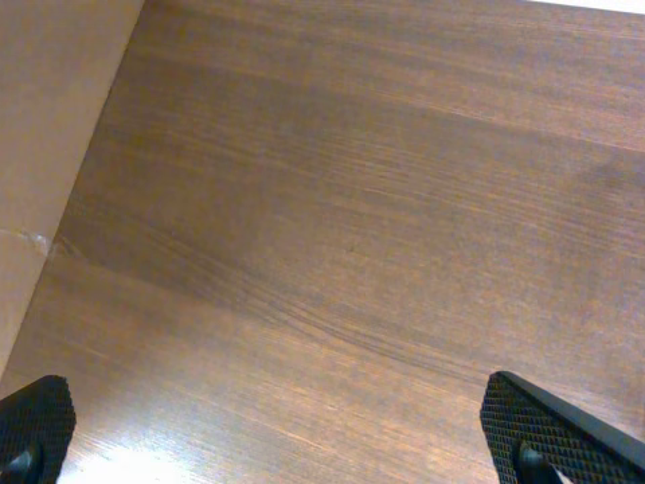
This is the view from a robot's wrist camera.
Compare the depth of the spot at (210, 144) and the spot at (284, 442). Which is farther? the spot at (210, 144)
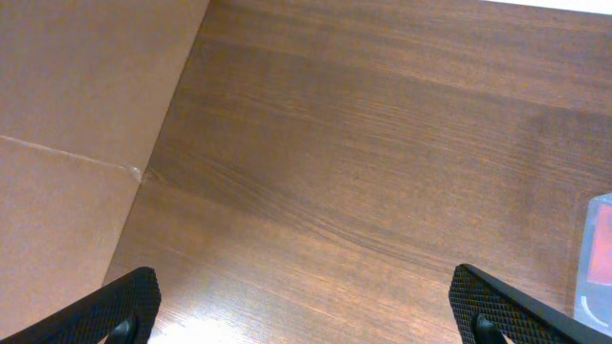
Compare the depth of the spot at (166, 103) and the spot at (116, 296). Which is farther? the spot at (166, 103)
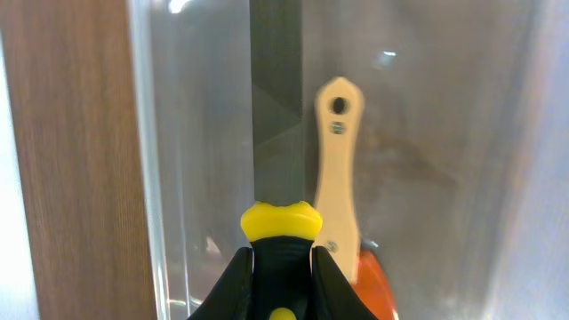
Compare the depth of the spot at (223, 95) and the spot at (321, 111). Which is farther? the spot at (223, 95)
